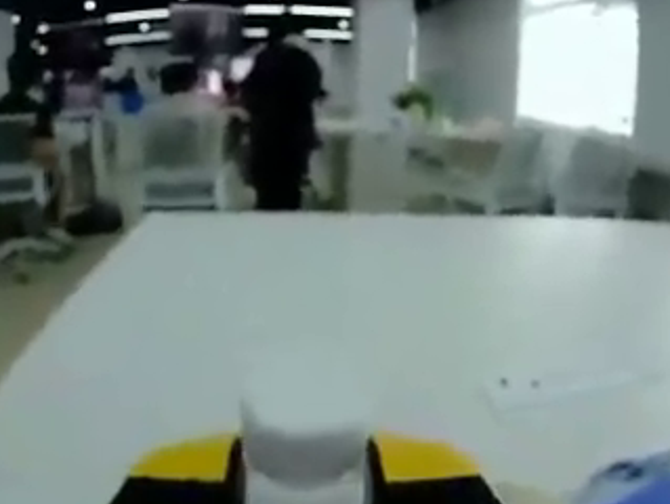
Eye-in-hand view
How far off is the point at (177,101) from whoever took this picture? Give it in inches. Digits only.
83.7
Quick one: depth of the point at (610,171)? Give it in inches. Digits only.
84.0
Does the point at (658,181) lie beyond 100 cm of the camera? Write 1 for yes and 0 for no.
1
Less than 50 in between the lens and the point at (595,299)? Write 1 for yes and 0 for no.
1
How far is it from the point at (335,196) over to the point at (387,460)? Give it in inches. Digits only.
125.9
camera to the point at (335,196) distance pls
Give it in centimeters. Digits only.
325.4
